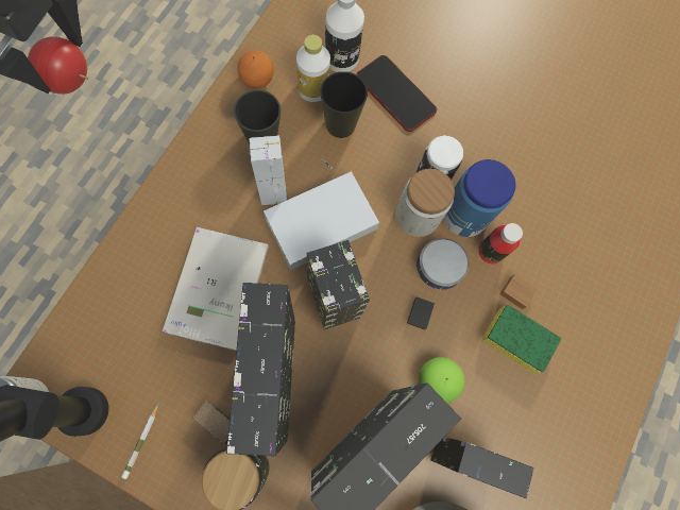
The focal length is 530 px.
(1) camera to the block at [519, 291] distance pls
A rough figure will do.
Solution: 92 centimetres
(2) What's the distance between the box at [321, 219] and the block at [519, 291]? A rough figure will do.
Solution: 36 centimetres
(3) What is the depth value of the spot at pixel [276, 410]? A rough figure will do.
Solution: 60 centimetres
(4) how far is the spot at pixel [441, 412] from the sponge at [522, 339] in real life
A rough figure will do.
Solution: 33 centimetres
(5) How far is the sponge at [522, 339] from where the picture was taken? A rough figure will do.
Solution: 88 centimetres
